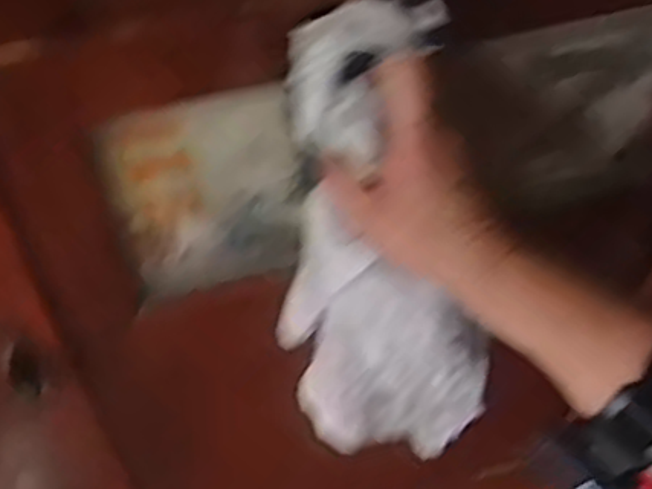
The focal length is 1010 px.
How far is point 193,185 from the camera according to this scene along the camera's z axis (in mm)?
674

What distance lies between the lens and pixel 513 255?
51.2 centimetres

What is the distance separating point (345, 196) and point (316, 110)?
4.8cm

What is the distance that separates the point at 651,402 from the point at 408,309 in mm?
145

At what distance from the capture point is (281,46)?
1.796 ft

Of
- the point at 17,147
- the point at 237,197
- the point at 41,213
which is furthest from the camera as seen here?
the point at 237,197

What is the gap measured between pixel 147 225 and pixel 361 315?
0.653 ft

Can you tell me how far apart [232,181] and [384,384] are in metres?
0.170

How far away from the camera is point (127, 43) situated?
48.7cm

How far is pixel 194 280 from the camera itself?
2.582 ft

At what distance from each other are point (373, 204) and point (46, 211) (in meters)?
0.218

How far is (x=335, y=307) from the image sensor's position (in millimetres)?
587

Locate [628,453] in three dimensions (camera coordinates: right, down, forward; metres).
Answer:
(0.151, 0.104, 0.499)

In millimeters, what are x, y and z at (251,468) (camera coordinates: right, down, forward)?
(-106, 318, 1443)

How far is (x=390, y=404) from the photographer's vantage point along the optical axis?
659 mm

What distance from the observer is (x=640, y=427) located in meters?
0.487

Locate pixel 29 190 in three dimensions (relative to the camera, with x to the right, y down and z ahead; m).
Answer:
(-0.176, -0.032, 0.606)

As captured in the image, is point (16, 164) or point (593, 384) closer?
point (593, 384)

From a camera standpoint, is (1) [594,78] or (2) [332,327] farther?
(1) [594,78]

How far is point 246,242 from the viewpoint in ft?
2.543

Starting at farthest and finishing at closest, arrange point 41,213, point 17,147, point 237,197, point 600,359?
point 237,197 → point 41,213 → point 17,147 → point 600,359

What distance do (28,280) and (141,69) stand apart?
19.9 cm

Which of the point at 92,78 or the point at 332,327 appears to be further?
the point at 332,327
